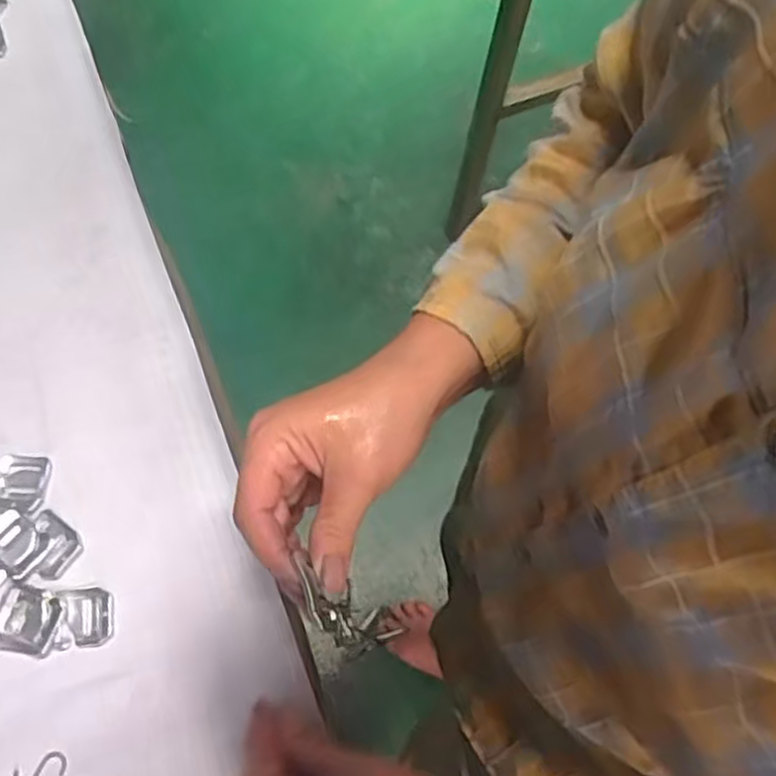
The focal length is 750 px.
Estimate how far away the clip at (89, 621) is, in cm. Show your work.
Edges: (87, 587), (87, 648)
Actual span ≈ 3.3 cm
Span in the image = 648 - 587 = 61 px
Distance from the camera = focal length * actual span / span in the image = 750 * 3.3 / 61 = 40.6 cm
